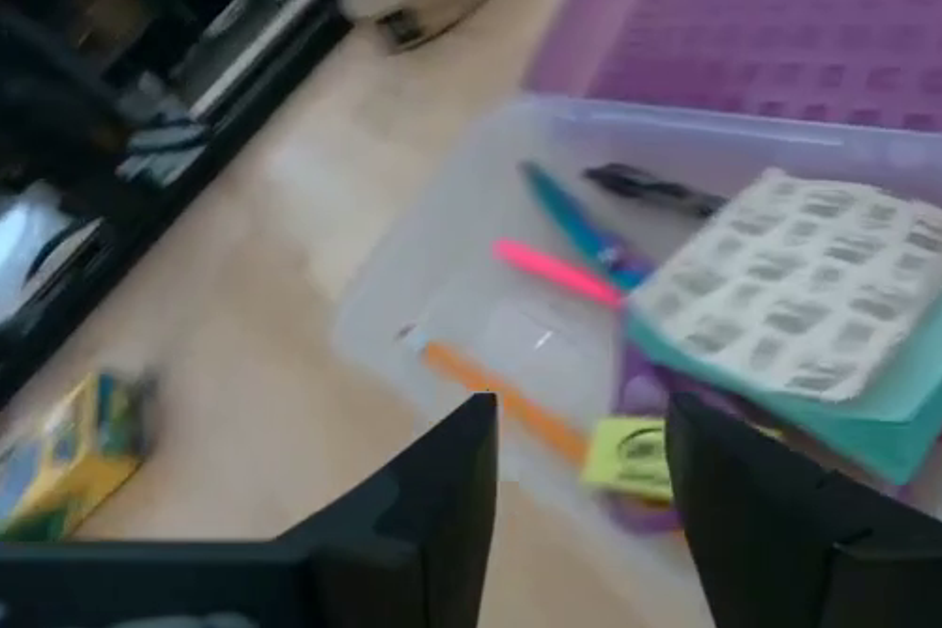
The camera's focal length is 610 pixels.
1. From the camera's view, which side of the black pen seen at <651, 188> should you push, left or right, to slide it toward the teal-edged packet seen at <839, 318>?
left
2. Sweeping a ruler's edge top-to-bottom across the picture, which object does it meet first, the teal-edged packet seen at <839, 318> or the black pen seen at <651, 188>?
the black pen
